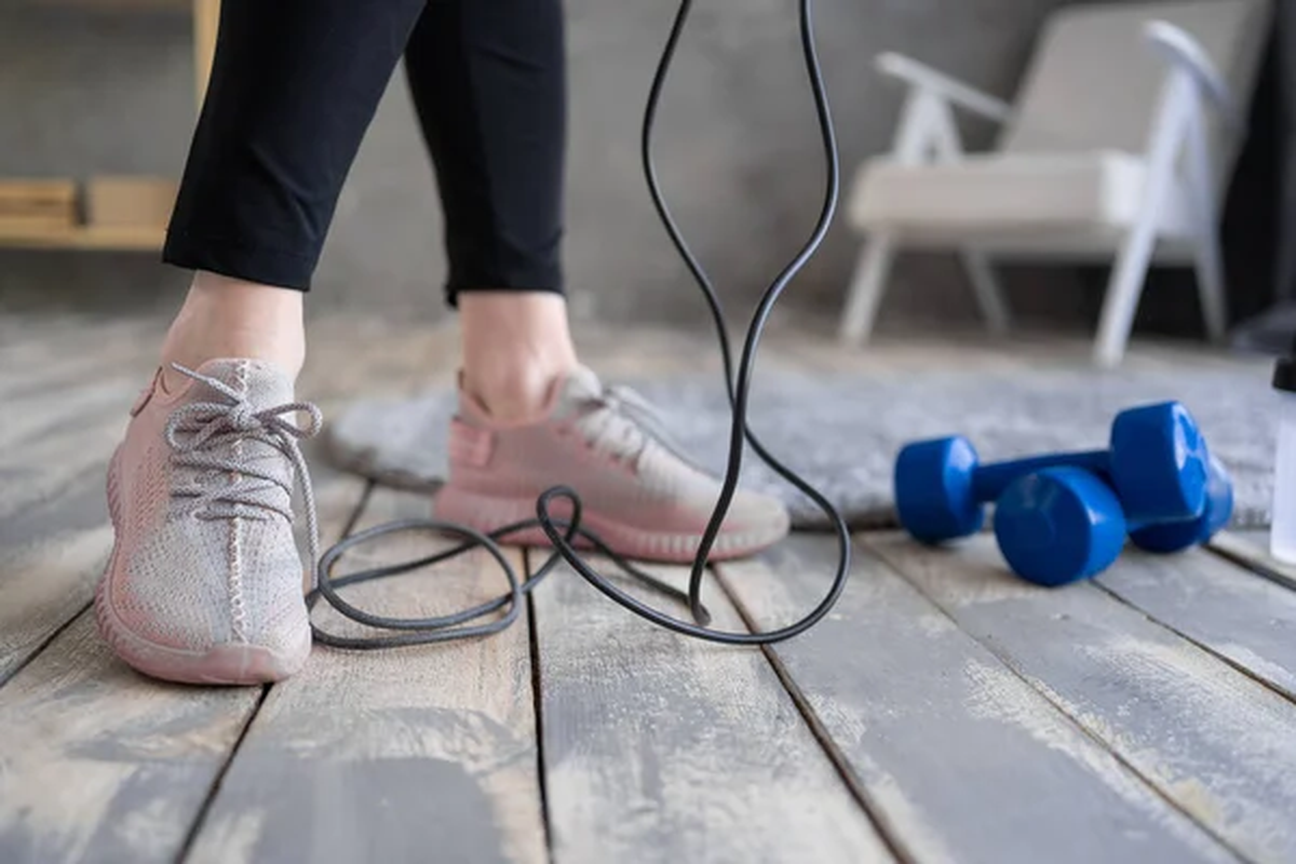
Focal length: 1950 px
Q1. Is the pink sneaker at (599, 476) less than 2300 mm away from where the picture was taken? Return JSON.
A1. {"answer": true}

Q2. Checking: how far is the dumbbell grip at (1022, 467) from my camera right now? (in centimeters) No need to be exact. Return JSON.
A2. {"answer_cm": 133}

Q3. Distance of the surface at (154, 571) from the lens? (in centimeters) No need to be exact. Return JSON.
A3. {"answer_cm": 107}

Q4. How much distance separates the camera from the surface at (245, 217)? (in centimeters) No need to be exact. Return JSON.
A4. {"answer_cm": 107}

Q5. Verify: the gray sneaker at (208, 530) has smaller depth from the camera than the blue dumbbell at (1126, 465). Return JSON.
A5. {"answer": true}

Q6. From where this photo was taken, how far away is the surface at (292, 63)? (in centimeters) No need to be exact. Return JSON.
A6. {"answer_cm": 107}

